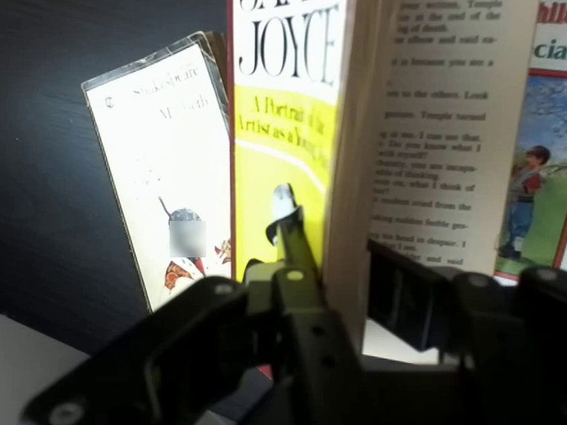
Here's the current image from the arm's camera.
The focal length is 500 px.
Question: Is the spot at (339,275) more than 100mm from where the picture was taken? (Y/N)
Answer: Y

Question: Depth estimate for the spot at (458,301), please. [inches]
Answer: 4.7in

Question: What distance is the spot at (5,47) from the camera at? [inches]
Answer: 13.7in

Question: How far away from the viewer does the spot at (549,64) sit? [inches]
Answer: 10.2in

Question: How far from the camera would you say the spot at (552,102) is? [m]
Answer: 0.264m

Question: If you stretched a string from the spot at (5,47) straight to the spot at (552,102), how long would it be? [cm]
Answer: 35.7cm

